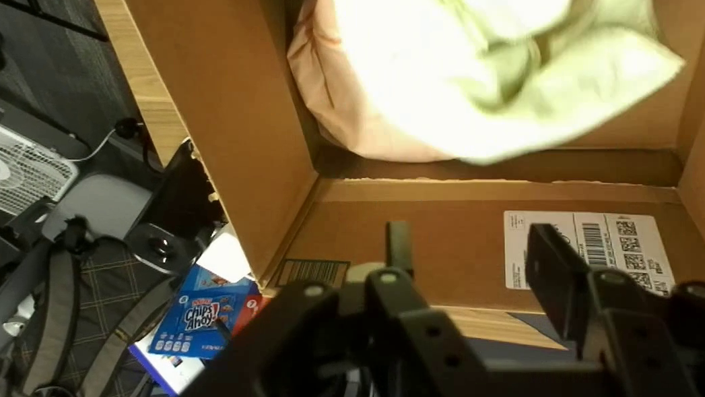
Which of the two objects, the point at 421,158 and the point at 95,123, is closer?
the point at 421,158

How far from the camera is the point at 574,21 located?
1.527 ft

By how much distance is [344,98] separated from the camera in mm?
612

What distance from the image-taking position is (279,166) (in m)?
0.547

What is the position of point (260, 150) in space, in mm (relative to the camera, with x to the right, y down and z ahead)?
(-93, -49, 507)

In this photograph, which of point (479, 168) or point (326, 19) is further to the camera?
point (479, 168)

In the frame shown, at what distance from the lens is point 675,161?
0.565 m

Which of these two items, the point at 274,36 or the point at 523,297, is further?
the point at 274,36

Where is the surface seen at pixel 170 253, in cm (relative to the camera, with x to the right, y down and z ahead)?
(-24.6, 7.5, 68.9)

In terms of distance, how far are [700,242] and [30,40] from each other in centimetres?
187.9

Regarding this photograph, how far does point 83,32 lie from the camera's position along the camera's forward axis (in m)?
1.505

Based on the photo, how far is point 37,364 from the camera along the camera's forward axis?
1271 mm

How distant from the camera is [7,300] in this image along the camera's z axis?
1294 mm

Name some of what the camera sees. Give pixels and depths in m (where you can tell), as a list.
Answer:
- yellow-green towel (574, 96)
- box (473, 254): 0.507 m
- peach t-shirt (342, 96): 0.613 m

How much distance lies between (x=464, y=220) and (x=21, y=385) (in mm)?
1265

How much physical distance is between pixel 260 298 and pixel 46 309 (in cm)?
80.1

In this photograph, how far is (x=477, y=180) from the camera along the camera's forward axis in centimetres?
58.1

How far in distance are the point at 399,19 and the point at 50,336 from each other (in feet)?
4.103
